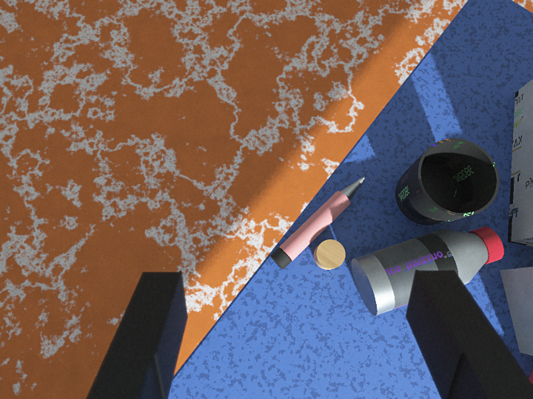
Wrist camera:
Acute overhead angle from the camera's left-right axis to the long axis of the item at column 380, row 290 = 18°
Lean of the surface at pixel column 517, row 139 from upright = 0°
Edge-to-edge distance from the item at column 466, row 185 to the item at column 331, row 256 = 3 inches
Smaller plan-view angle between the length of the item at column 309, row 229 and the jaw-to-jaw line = 43°
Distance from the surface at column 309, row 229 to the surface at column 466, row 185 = 6 inches
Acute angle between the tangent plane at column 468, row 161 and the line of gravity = 3°
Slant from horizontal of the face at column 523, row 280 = 90°
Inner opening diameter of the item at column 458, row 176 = 2 inches
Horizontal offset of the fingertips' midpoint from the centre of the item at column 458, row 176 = 7 inches
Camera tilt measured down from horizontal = 77°
